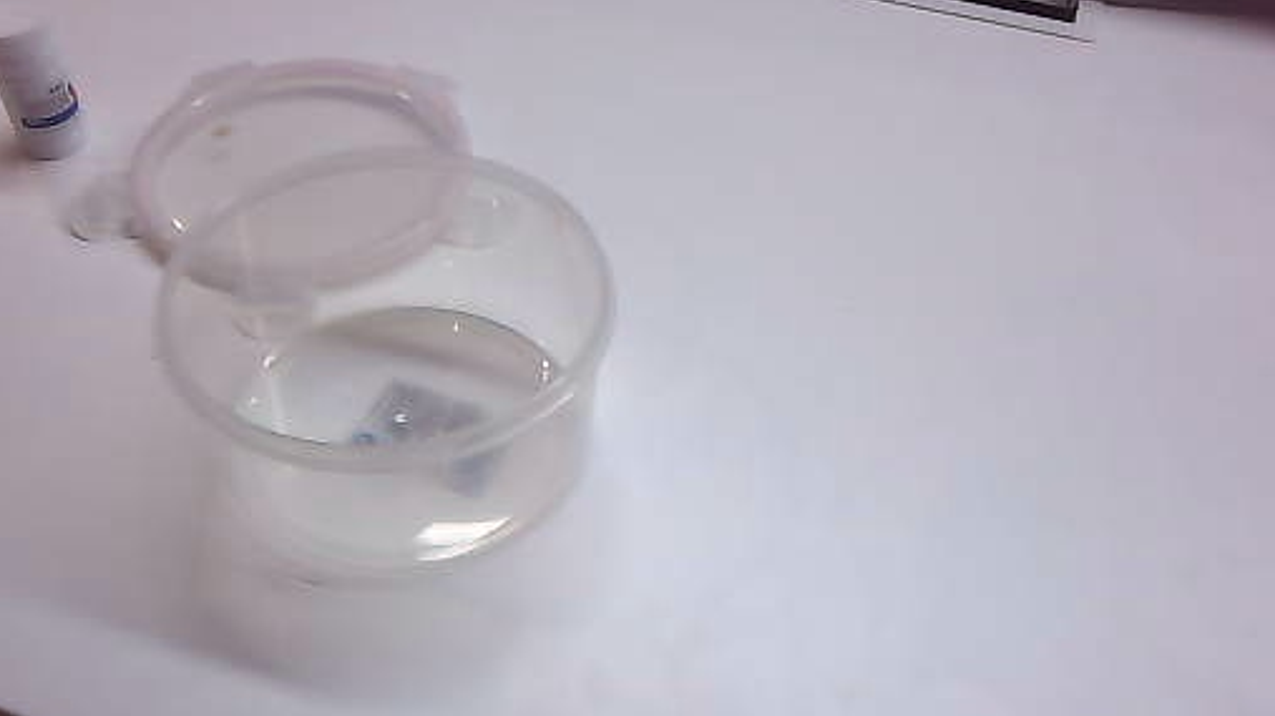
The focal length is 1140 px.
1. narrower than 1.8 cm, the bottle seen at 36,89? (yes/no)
no
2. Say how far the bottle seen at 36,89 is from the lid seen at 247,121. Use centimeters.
I'd say 9.6 cm.
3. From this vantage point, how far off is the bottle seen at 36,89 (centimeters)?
The bottle seen at 36,89 sits about 52.7 cm away.
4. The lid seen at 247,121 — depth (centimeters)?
I'd say 57.6 cm.
